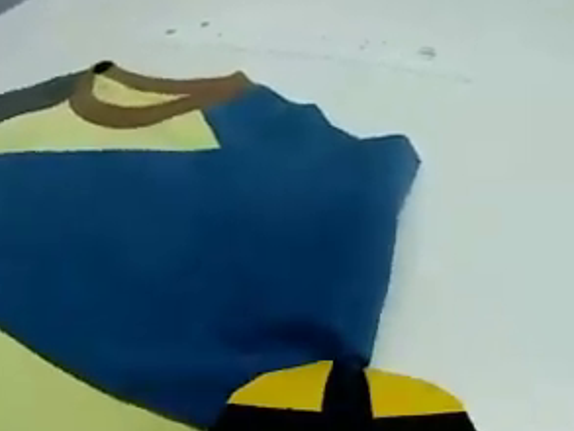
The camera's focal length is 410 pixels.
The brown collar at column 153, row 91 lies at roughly 25.7 centimetres from the camera.
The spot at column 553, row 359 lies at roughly 11.9 centimetres from the camera.
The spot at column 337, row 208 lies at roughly 16.5 centimetres from the camera.
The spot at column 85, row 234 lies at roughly 16.5 centimetres from the camera.
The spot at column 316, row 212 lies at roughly 16.5 centimetres from the camera.
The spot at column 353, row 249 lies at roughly 14.9 centimetres from the camera.
